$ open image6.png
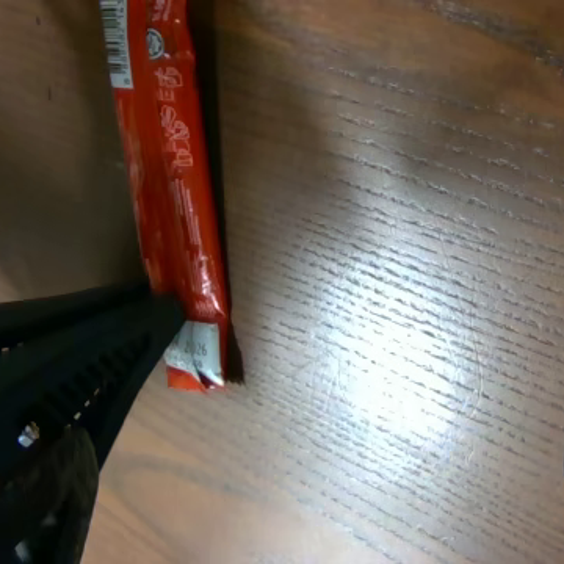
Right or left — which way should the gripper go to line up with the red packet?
left
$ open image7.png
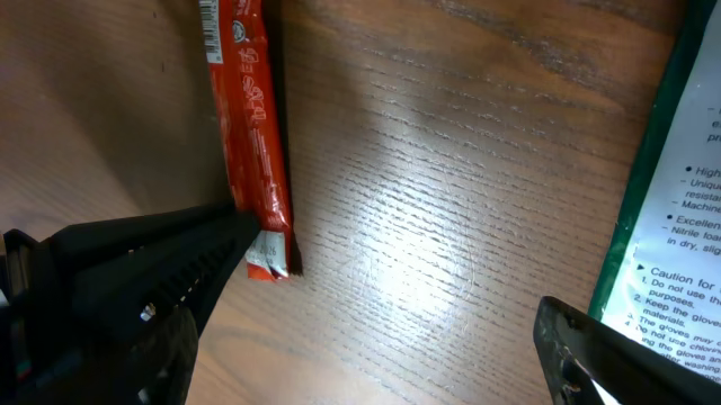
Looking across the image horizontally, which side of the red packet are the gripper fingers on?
right
